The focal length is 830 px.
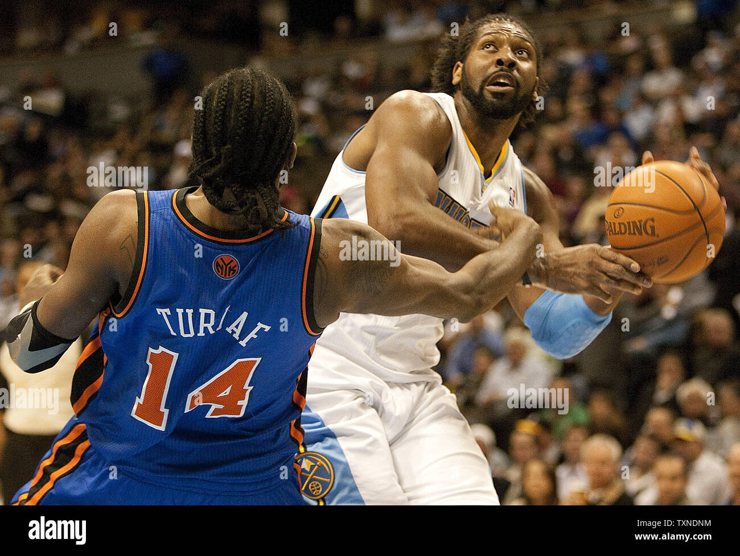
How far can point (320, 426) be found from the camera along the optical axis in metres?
2.99

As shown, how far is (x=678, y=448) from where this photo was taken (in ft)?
16.8

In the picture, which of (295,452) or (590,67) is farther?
(590,67)

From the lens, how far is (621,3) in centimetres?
1027

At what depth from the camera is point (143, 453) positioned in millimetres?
2299

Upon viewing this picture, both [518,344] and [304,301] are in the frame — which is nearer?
[304,301]

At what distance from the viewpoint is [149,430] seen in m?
2.26

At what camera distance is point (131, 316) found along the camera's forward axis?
2146mm

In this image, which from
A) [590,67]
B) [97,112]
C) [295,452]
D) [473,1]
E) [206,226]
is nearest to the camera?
[206,226]

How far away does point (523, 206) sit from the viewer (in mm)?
3549

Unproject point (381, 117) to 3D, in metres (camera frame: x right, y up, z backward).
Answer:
(0.04, 0.61, -3.15)

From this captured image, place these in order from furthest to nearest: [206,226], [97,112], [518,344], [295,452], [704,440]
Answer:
[97,112]
[518,344]
[704,440]
[295,452]
[206,226]

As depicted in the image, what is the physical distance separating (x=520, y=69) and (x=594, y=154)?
502 centimetres

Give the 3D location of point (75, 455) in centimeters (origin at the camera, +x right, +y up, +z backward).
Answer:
(-84, -51, -239)

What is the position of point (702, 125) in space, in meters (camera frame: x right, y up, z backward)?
(3.04, 1.40, -7.61)

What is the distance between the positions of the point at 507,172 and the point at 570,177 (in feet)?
15.3

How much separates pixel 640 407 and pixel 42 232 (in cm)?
731

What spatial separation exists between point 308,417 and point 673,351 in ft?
13.2

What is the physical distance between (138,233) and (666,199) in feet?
5.98

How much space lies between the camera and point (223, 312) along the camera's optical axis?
2.19 meters

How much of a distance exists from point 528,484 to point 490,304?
301 cm

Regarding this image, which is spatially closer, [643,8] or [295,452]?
[295,452]

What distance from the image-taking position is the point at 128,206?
2.12 metres
